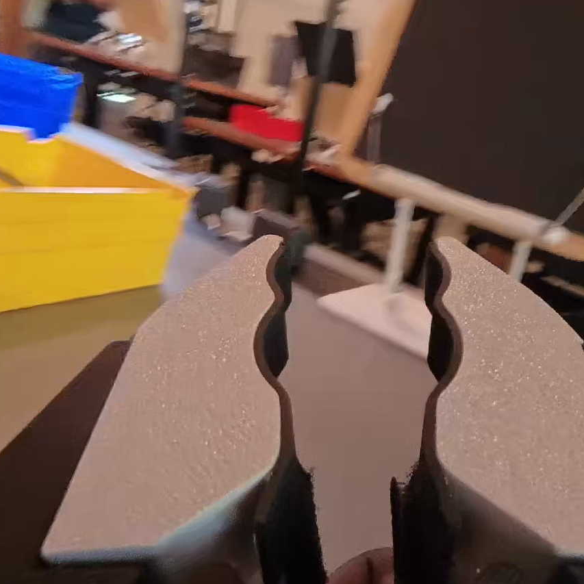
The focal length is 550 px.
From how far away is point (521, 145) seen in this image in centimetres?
52.4

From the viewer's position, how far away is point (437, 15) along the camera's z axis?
58.8 cm

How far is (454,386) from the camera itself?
8.3cm

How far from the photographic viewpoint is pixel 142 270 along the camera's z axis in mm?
554

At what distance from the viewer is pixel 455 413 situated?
0.256ft

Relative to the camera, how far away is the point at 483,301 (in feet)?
0.33

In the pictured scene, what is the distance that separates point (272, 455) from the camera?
7.5 cm
